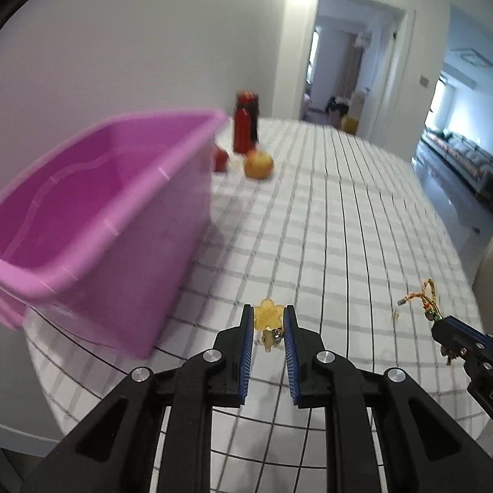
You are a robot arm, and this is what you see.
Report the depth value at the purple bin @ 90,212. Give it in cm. 32.0 centimetres
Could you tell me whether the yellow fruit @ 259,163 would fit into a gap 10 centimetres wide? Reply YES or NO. YES
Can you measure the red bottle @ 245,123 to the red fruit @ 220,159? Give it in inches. 6.3 inches
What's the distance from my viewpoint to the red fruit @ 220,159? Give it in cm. 51.2 centimetres
